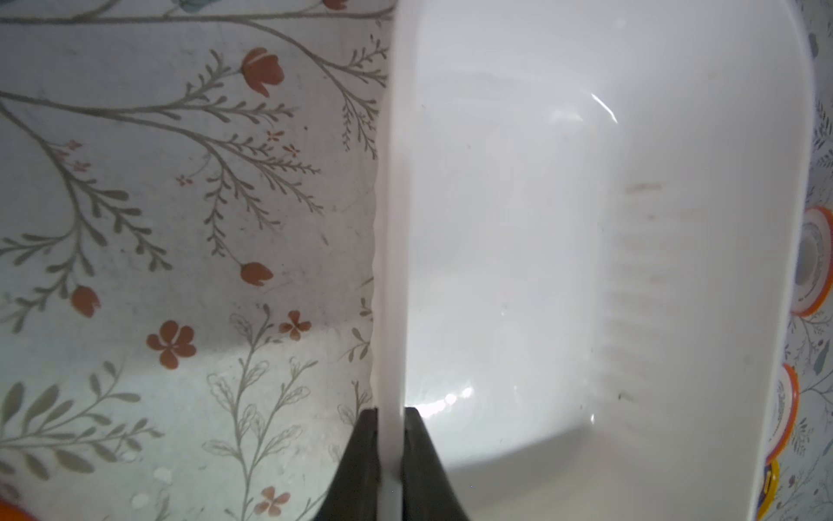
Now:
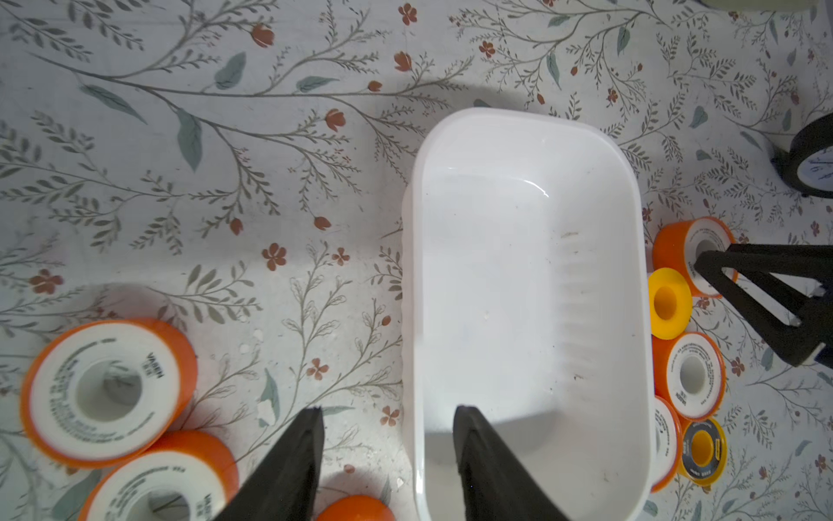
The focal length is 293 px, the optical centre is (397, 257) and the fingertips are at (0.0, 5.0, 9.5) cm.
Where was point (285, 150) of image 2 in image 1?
[166, 141]
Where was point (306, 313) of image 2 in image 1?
[244, 425]
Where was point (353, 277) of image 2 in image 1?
[319, 355]
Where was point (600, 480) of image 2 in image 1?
out of view
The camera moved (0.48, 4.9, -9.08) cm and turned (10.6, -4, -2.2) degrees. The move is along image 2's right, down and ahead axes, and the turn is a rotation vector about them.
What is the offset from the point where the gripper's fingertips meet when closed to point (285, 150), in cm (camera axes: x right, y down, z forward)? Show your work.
In image 1: (166, 141)
Lens distortion: small
Corrected for the turn = (166, 141) rotated by (-10.6, 4, 2.2) degrees = (212, 197)
Parallax in x = 212 - 285 = -73 px
Pixels from centre = 212 - 397 = -185 px
Depth = (focal length × move right - pixels from centre × move ahead) / parallax = (293 × 0.48 - (-185) × (-9.08)) / (-73) = (140.64 - 1679.8) / (-73) = -1539.16 / (-73) = 21.1 cm
Right of the camera ≈ -8.0 cm
Down from the camera ≈ -7.2 cm
From the fingertips = (right, down, depth) - fingertips = (-8.0, -7.2, 21.1) - (0.0, 5.0, 9.5) = (-8.0, -12.2, 11.6) cm
Between the fingers? no
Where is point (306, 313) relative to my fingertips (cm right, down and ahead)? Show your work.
In image 1: (244, 425)
Lens distortion: small
Corrected for the turn = (244, 425) rotated by (-10.6, 4, 2.2) degrees = (243, 492)
Parallax in y = 492 - 313 = 179 px
Pixels from centre = 492 - 257 = 235 px
Depth = (focal length × move down - pixels from centre × move ahead) / parallax = (293 × 4.9 - 235 × (-9.08)) / 179 = (1435.7 - (-2133.8)) / 179 = 3569.5 / 179 = 19.9 cm
Right of the camera ≈ -6.1 cm
Down from the camera ≈ 3.6 cm
From the fingertips = (right, down, depth) - fingertips = (-6.1, 3.6, 19.9) - (0.0, 5.0, 9.5) = (-6.1, -1.4, 10.4) cm
Between the fingers? no
